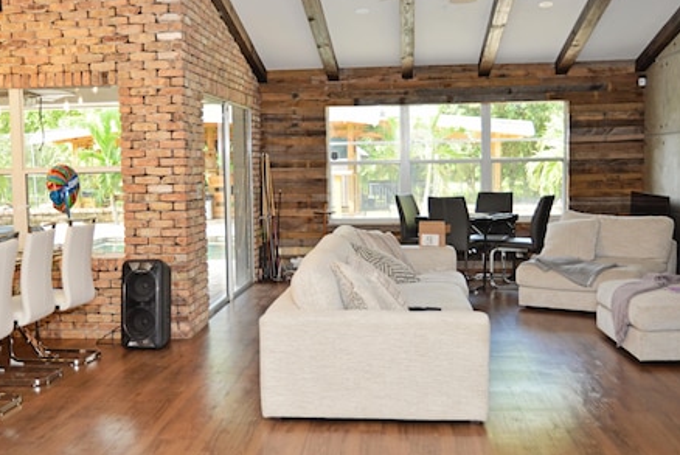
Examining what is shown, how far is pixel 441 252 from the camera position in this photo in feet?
23.3

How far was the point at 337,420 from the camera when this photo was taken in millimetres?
4258

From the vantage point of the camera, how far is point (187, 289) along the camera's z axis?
638 centimetres

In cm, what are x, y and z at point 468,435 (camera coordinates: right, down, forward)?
(66, 107, 405)

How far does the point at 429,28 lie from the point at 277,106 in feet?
7.65

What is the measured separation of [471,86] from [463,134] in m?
0.71

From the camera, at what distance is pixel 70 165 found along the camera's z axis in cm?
653

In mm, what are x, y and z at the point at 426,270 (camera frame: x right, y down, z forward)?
(763, 386, 6975)

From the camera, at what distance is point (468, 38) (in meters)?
8.81

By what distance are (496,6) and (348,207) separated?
3529mm

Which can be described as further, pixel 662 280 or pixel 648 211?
pixel 648 211

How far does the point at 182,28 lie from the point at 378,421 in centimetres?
364

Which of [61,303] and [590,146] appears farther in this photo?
[590,146]

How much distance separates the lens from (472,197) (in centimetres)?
1029

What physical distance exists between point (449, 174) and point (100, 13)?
5362 mm

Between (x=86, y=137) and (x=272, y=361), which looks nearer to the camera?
(x=272, y=361)

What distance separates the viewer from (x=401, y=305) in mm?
4442

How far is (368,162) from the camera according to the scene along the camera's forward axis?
10350 mm

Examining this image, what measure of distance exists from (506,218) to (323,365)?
501 cm

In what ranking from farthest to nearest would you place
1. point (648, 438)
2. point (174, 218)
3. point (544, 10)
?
1. point (544, 10)
2. point (174, 218)
3. point (648, 438)

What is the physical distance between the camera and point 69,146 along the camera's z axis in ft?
21.4

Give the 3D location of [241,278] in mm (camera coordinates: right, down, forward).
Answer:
(-1118, 580, 8799)

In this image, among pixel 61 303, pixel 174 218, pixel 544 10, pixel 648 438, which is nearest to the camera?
pixel 648 438
